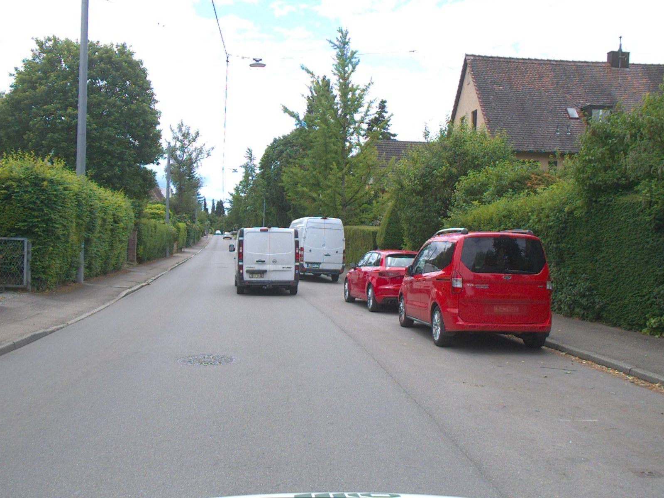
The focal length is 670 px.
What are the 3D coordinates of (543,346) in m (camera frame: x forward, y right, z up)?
(10.17, 3.16, -1.40)

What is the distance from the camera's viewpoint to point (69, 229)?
18532 mm

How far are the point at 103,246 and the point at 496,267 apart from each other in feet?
59.5

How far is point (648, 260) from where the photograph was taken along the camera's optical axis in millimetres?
10953

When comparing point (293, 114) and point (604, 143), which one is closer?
point (604, 143)

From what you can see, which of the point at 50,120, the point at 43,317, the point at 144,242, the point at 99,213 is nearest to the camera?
the point at 43,317

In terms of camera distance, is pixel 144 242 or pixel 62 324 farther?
pixel 144 242

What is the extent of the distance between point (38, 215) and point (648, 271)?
45.3 ft

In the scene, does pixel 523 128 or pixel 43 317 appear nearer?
pixel 43 317

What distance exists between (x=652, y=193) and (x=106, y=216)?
18.4 meters

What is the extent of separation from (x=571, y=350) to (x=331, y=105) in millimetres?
39156

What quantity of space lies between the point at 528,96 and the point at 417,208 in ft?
44.3

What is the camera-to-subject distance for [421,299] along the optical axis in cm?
1160

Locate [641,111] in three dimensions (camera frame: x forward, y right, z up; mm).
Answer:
(12070, 5498, 2336)

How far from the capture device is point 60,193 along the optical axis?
17200 millimetres

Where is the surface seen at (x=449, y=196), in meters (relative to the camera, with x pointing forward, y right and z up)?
(25.04, 4.36, 1.88)

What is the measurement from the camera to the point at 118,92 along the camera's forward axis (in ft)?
114

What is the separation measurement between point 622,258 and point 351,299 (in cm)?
811

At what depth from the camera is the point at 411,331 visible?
11.9 meters

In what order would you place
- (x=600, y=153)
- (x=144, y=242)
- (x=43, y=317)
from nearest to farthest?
(x=600, y=153) → (x=43, y=317) → (x=144, y=242)

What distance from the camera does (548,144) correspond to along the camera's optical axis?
1313 inches

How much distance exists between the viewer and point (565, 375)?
26.9 ft

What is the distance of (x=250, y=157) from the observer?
78.2 metres
